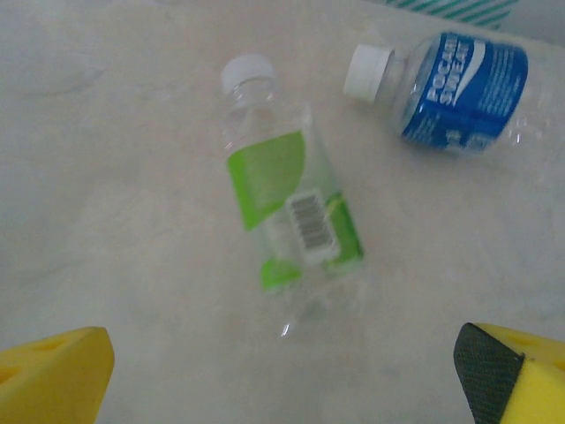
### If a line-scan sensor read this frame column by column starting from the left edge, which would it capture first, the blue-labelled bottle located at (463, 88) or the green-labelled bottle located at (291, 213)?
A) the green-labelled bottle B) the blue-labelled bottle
A

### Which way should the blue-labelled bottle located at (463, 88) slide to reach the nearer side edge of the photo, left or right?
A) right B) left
A

